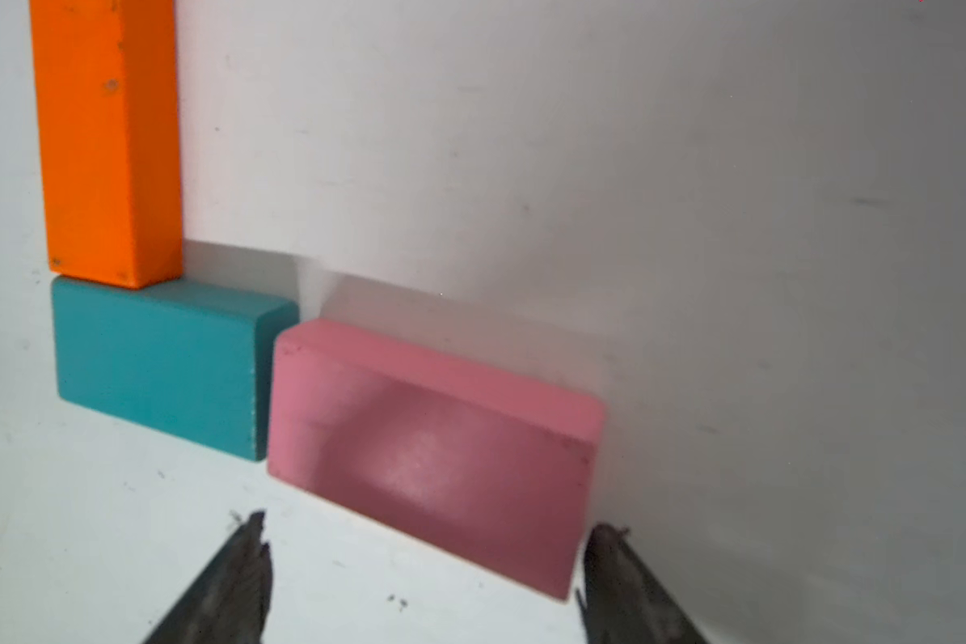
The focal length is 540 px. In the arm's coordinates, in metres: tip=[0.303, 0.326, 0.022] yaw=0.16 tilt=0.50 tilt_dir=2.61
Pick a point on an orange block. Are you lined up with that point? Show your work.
Orange block: pixel (99, 48)
Spot straight below the gripper: (465, 509)
Gap right in the image ≈ -0.073 m
Gap up in the image ≈ 0.084 m
Image right, in the arm's axes = (cos(yaw), sin(yaw)) = (cos(0.16), sin(0.16)) = (0.987, 0.159)
Image up, in the arm's axes = (-sin(yaw), cos(yaw)) = (-0.159, 0.987)
Move = gap right × image right + gap up × image up = -0.073 × (0.987, 0.159) + 0.084 × (-0.159, 0.987) = (-0.085, 0.071) m
New position = tip + move = (0.303, 0.326) + (-0.085, 0.071) = (0.218, 0.397) m
Distance to move = √((-0.085)² + 0.071²) = 0.111 m
Lined up (within 0.02 m)? 0.111 ≥ 0.02, so no
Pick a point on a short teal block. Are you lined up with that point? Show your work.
Short teal block: pixel (158, 367)
Spot straight below the gripper: (465, 509)
Gap right in the image ≈ -0.062 m
Gap up in the image ≈ 0.023 m
Image right, in the arm's axes = (cos(yaw), sin(yaw)) = (cos(0.16), sin(0.16)) = (0.987, 0.159)
Image up, in the arm's axes = (-sin(yaw), cos(yaw)) = (-0.159, 0.987)
Move = gap right × image right + gap up × image up = -0.062 × (0.987, 0.159) + 0.023 × (-0.159, 0.987) = (-0.065, 0.013) m
New position = tip + move = (0.303, 0.326) + (-0.065, 0.013) = (0.238, 0.339) m
Distance to move = √((-0.065)² + 0.013²) = 0.066 m
Lined up (within 0.02 m)? 0.066 ≥ 0.02, so no
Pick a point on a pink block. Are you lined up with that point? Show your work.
Pink block: pixel (432, 460)
Spot straight below the gripper: (465, 509)
Gap right in the image ≈ 0.000 m
Gap up in the image ≈ 0.019 m
Image right, in the arm's axes = (cos(yaw), sin(yaw)) = (cos(0.16), sin(0.16)) = (0.987, 0.159)
Image up, in the arm's axes = (-sin(yaw), cos(yaw)) = (-0.159, 0.987)
Move = gap right × image right + gap up × image up = 0.000 × (0.987, 0.159) + 0.019 × (-0.159, 0.987) = (-0.003, 0.019) m
New position = tip + move = (0.303, 0.326) + (-0.003, 0.019) = (0.300, 0.345) m
Distance to move = √((-0.003)² + 0.019²) = 0.019 m
Lined up (within 0.02 m)? 0.019 < 0.02, so yes
